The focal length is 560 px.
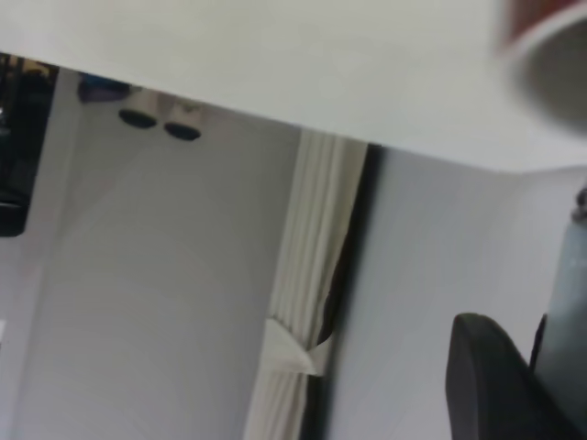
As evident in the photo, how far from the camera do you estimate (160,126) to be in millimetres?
1279

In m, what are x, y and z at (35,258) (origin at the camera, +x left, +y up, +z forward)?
(0.584, -0.072, 1.253)

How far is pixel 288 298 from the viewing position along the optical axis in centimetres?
116.1

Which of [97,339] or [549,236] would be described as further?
[97,339]

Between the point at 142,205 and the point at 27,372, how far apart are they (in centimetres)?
44.3

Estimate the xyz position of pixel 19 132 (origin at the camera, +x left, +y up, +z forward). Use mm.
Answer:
(1071, 361, 2170)

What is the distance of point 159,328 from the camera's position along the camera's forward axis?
1.302m

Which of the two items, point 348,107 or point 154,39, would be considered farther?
point 348,107

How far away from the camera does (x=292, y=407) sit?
3.703 ft

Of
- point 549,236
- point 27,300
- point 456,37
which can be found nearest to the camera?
point 456,37

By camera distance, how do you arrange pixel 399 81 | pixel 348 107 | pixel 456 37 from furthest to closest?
1. pixel 348 107
2. pixel 399 81
3. pixel 456 37

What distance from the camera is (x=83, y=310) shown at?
1272 millimetres

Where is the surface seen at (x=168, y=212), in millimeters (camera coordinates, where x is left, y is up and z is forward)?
(304, 33, 1301)

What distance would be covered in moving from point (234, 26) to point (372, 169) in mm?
838

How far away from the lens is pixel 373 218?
1085 mm

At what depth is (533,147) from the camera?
49.2 cm

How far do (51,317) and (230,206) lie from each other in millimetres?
466

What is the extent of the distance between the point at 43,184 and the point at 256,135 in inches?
19.13

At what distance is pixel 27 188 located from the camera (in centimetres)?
218.6

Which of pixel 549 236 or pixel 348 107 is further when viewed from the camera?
pixel 549 236

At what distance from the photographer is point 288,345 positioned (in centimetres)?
113.6

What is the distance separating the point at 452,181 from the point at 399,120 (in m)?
0.338

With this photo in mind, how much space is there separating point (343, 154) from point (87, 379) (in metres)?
0.763
